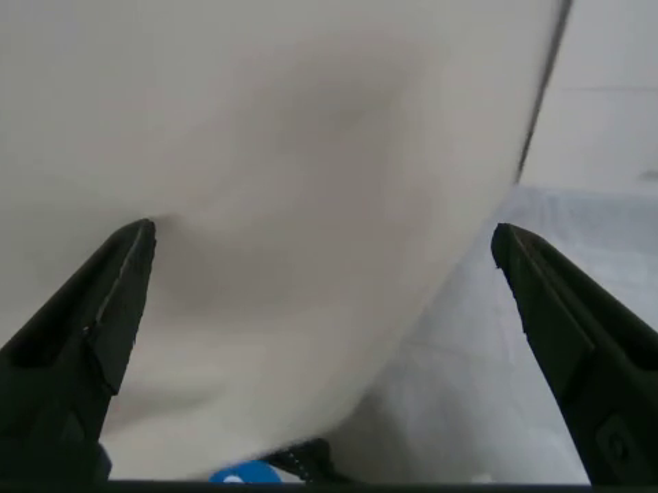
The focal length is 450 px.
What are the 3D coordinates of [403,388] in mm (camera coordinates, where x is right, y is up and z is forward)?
(107, -206, 667)

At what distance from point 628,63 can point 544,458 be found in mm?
481

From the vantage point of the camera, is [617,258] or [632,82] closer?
[632,82]

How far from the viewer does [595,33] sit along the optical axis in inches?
13.21

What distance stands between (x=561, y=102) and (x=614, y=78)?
4.8 cm

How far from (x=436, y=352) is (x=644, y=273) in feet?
0.94

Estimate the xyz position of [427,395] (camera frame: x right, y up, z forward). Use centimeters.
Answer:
(13.9, -21.3, 65.7)

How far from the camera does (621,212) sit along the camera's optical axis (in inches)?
25.18

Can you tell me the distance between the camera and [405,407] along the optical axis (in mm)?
660

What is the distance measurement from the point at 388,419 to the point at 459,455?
104mm

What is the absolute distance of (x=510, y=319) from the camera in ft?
2.14

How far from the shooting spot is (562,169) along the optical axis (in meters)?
0.54

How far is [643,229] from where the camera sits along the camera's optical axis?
629mm

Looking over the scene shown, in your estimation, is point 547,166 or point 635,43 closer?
point 635,43

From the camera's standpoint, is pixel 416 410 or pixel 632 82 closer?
pixel 632 82

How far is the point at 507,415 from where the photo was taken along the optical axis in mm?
625

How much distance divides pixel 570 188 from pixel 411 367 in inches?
12.61

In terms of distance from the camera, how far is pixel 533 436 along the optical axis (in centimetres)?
61.1

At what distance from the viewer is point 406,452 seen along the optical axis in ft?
2.12

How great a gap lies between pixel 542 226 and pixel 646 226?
0.400 ft

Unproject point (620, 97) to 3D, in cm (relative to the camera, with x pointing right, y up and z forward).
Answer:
(24.5, 12.6, 39.9)
